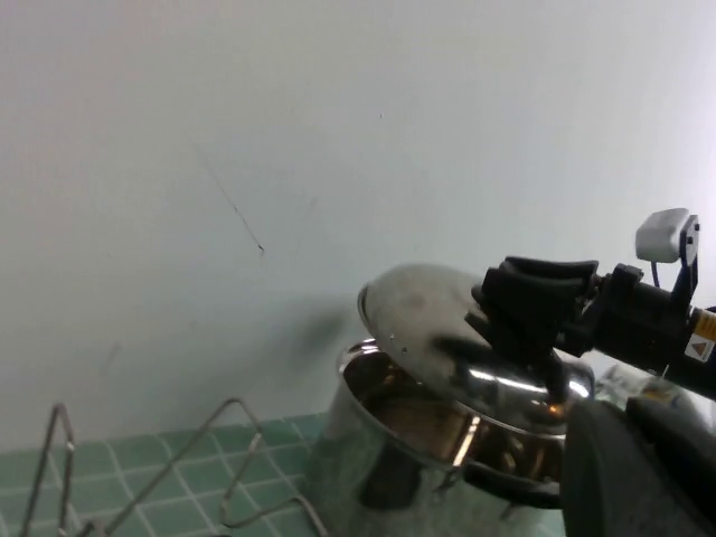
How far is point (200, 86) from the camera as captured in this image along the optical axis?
20.33 inches

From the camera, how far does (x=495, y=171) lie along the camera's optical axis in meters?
0.756

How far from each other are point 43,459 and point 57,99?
29.0 cm

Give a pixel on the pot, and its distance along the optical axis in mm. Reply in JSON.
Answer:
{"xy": [414, 459], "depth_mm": 533}

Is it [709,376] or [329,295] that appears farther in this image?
[329,295]

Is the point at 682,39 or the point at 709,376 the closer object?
the point at 709,376

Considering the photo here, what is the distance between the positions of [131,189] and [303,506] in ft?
1.057

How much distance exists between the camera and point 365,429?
562 millimetres

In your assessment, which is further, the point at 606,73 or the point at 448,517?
the point at 606,73

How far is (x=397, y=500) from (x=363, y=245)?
25.6 centimetres

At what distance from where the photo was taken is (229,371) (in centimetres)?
66.1

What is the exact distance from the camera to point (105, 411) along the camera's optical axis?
0.598 m

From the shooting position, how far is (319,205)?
63.2 cm

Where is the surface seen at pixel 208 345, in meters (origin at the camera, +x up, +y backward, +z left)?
(-0.063, -0.631, 0.135)

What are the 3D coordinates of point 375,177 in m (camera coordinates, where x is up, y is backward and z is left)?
(0.098, -0.656, -0.021)

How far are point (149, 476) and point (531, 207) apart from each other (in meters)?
0.524

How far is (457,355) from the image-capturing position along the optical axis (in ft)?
1.655

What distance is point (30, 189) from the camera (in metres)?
0.483

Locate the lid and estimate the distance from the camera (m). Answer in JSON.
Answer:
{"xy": [437, 324], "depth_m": 0.523}
